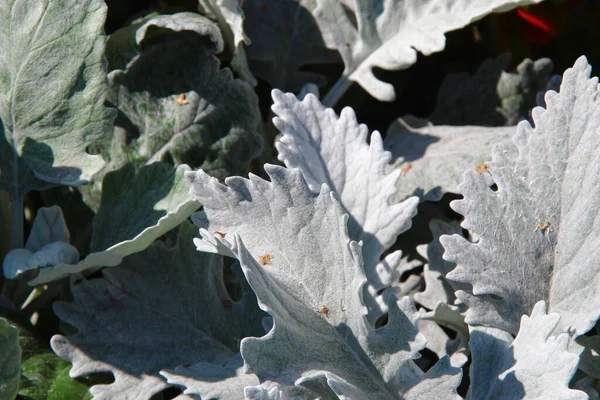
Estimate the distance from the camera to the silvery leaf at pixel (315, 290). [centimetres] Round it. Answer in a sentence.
The silvery leaf at pixel (315, 290) appears at a camera distance of 39 centimetres.
